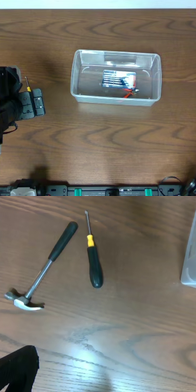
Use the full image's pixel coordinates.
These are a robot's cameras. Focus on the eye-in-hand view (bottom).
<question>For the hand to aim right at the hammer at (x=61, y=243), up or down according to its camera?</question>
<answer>Move up in the image.</answer>
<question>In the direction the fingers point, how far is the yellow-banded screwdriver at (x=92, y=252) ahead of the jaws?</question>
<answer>Still 25.4 centimetres.</answer>
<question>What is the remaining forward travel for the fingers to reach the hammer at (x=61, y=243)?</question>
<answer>About 26.4 centimetres.</answer>
